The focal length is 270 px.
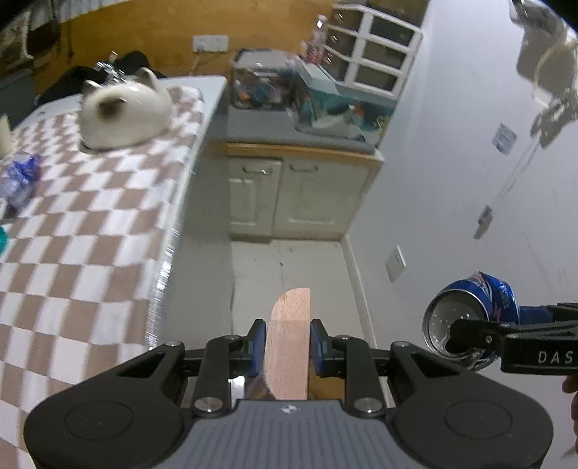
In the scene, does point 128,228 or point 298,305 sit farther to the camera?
point 128,228

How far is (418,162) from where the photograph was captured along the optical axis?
70.9 centimetres

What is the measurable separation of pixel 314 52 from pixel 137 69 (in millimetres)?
736

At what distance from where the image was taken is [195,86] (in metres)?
0.540

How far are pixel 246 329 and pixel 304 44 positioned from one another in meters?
1.294

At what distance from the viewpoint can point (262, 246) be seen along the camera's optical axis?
1.236m

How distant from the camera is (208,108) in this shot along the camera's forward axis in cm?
45.3

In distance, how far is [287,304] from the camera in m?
0.151

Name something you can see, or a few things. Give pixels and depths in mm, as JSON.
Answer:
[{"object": "floor", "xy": [289, 263], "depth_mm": 1206}]

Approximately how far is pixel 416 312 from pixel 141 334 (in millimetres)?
746

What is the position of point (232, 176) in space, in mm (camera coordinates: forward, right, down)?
(916, -200, -309)

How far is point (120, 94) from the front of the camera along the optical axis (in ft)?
0.945

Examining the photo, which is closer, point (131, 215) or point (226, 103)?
point (131, 215)

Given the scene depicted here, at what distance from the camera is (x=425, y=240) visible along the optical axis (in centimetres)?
69.6

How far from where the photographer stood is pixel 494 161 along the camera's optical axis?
16.66 inches

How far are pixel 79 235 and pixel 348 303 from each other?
1043mm

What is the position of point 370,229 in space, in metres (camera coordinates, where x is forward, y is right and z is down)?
(1.037, 0.329, -0.131)

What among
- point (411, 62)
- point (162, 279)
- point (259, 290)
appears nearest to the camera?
point (162, 279)
